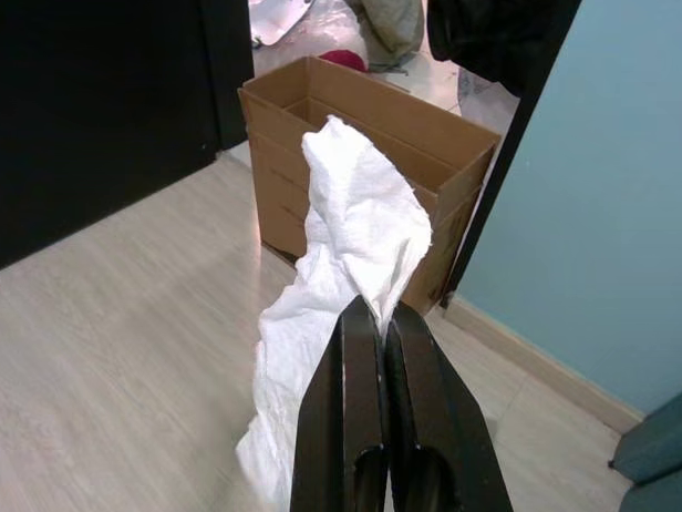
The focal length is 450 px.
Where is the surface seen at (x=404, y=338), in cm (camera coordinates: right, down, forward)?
(1.2, 1.5, 8.4)

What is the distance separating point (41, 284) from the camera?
3.223 feet

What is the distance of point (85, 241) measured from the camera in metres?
1.068

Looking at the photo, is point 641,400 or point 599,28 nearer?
point 599,28

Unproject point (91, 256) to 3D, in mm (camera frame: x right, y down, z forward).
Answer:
(-580, 1, 1039)

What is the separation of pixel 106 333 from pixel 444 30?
37.58 inches

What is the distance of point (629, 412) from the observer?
2.659 feet

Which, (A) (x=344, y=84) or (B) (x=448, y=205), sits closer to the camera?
(B) (x=448, y=205)

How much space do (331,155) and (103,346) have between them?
0.924 m

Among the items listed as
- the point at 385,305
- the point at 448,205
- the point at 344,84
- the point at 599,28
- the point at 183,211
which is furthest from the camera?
the point at 183,211

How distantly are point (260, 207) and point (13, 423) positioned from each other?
585mm

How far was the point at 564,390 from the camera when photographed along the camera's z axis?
0.863 m

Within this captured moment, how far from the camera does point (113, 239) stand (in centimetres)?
107.5

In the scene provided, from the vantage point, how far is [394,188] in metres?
0.120

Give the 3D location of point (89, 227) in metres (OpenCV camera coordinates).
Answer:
(-0.619, -0.069, 1.098)

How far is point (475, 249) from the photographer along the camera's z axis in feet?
2.745

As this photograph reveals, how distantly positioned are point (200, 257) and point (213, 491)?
50.8cm

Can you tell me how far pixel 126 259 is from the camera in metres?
1.037

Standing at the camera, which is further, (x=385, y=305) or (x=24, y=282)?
(x=24, y=282)

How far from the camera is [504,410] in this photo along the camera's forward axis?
86.4cm

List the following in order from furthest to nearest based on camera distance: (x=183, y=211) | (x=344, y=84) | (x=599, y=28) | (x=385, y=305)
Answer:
1. (x=183, y=211)
2. (x=344, y=84)
3. (x=599, y=28)
4. (x=385, y=305)

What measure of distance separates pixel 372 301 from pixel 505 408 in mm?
875

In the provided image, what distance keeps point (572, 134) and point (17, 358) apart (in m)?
1.041
